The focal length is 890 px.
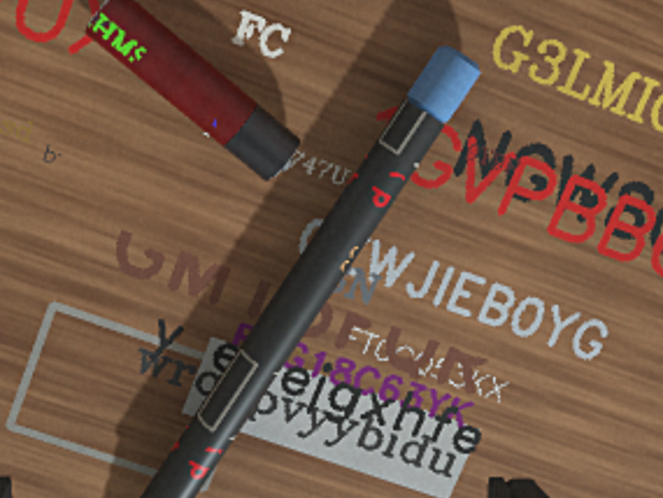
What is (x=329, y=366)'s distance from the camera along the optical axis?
18.8cm

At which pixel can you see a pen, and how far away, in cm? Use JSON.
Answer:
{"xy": [301, 296], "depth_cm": 17.3}

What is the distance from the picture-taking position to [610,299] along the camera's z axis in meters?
0.193

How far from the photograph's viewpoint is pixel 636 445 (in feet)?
0.664

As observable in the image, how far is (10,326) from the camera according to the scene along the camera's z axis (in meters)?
0.176

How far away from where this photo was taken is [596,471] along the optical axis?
0.665 ft

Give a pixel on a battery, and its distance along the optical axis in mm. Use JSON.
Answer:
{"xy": [191, 84], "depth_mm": 158}

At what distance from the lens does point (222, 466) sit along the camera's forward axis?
0.190 metres

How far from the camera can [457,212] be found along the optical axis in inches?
7.20
